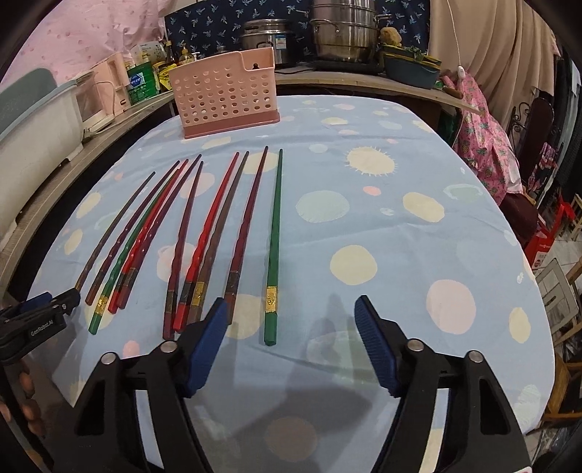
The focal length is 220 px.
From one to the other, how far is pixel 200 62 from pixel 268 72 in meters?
0.118

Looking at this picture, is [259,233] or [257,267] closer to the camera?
[257,267]

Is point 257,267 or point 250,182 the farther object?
point 250,182

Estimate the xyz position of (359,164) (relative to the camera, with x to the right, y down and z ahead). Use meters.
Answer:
(0.080, -0.096, 0.251)

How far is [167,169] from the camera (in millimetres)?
286

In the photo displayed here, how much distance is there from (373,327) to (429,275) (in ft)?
0.313

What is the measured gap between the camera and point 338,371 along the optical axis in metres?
0.117

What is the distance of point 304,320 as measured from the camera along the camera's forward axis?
140 millimetres

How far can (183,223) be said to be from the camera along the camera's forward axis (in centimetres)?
20.3

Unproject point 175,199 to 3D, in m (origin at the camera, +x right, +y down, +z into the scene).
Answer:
(-0.137, -0.053, 0.235)

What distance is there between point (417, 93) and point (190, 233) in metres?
0.755

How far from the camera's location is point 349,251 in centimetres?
17.2

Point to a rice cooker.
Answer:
(269, 36)

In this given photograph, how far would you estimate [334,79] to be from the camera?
0.536 meters

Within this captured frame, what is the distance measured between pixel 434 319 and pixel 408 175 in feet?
0.574

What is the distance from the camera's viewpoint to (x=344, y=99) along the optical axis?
0.459 metres

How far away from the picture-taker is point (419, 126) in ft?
1.133

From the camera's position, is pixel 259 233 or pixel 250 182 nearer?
pixel 259 233
